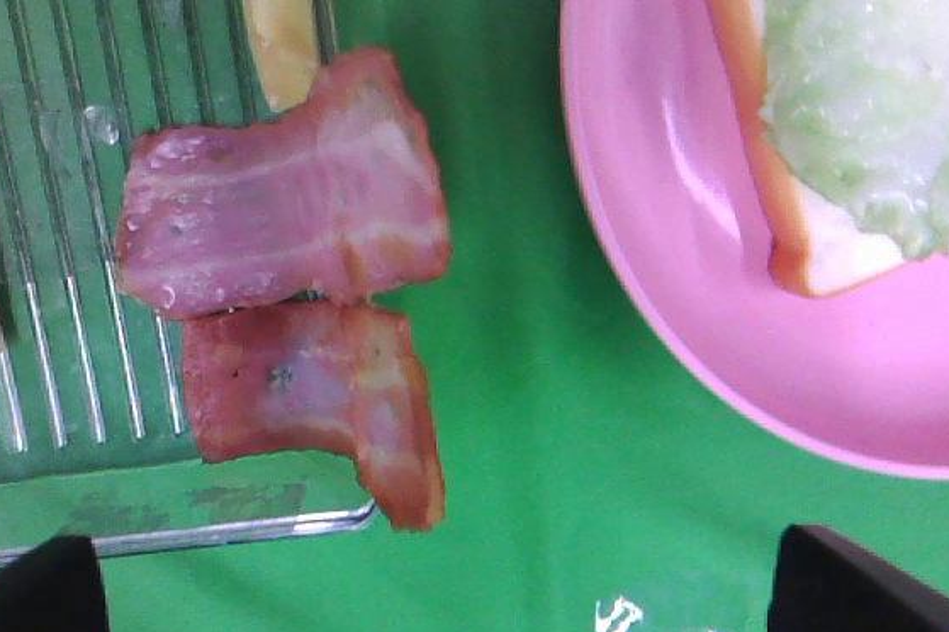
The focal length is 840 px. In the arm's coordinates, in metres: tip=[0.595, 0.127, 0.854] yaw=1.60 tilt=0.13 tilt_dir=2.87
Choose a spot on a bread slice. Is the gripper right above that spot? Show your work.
Bread slice: at (820, 255)
Where the gripper would land: (427, 495)
Gap right in the picture ≈ 0.101 m
Gap up in the picture ≈ 0.039 m
Picture right, in the arm's axes = (cos(yaw), sin(yaw)) = (cos(1.60), sin(1.60)) = (-0.029, 1.000)
Picture up, in the arm's axes = (-sin(yaw), cos(yaw)) = (-1.000, -0.029)
Move = gap right × picture right + gap up × picture up = 0.101 × (-0.029, 1.000) + 0.039 × (-1.000, -0.029) = (-0.042, 0.100) m
New position = tip + move = (0.595, 0.127) + (-0.042, 0.100) = (0.553, 0.227) m
Length of the move = √((-0.042)² + 0.100²) = 0.108 m
Lined up (within 0.02 m)? 0.108 ≥ 0.02, so no
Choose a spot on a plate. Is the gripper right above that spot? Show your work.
Plate: at (866, 374)
Where the gripper would land: (427, 495)
Gap right in the picture ≈ 0.124 m
Gap up in the picture ≈ 0.006 m
Picture right, in the arm's axes = (cos(yaw), sin(yaw)) = (cos(1.60), sin(1.60)) = (-0.029, 1.000)
Picture up, in the arm's axes = (-sin(yaw), cos(yaw)) = (-1.000, -0.029)
Move = gap right × picture right + gap up × picture up = 0.124 × (-0.029, 1.000) + 0.006 × (-1.000, -0.029) = (-0.010, 0.124) m
New position = tip + move = (0.595, 0.127) + (-0.010, 0.124) = (0.585, 0.251) m
Length of the move = √((-0.010)² + 0.124²) = 0.124 m
Lined up (within 0.02 m)? 0.124 ≥ 0.02, so no
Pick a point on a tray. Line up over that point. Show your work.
Tray: at (61, 434)
Where the gripper would land: (427, 495)
Gap right in the picture ≈ -0.099 m
Gap up in the picture ≈ -0.015 m, ignoring height (the point only appears above the landing spot because of the viewpoint)
Picture right, in the arm's axes = (cos(yaw), sin(yaw)) = (cos(1.60), sin(1.60)) = (-0.029, 1.000)
Picture up, in the arm's axes = (-sin(yaw), cos(yaw)) = (-1.000, -0.029)
Move = gap right × picture right + gap up × picture up = -0.099 × (-0.029, 1.000) + (-0.015) × (-1.000, -0.029) = (0.018, -0.099) m
New position = tip + move = (0.595, 0.127) + (0.018, -0.099) = (0.613, 0.028) m
Length of the move = √(0.018² + (-0.099)²) = 0.101 m
Lined up to begin with (within 0.02 m)? 0.101 ≥ 0.02, so no
